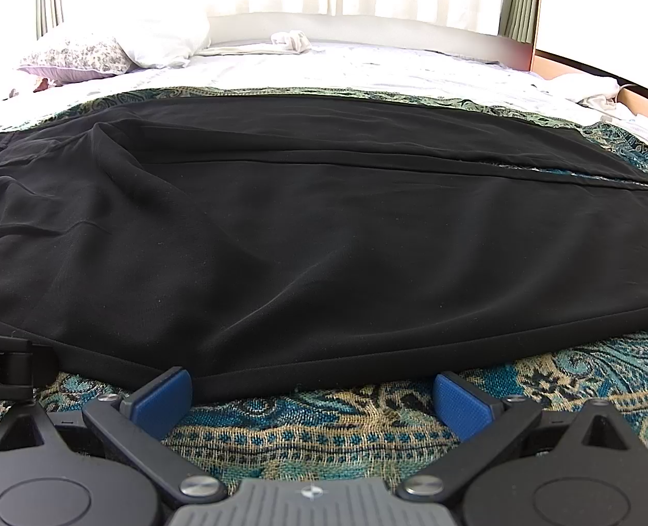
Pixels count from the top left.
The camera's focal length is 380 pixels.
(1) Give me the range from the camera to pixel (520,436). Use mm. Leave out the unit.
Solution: 69
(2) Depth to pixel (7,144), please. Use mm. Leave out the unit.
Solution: 398
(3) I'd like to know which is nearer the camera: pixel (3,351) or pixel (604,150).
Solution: pixel (3,351)
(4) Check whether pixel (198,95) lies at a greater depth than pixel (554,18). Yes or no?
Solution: No.
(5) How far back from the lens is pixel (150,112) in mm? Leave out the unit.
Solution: 460
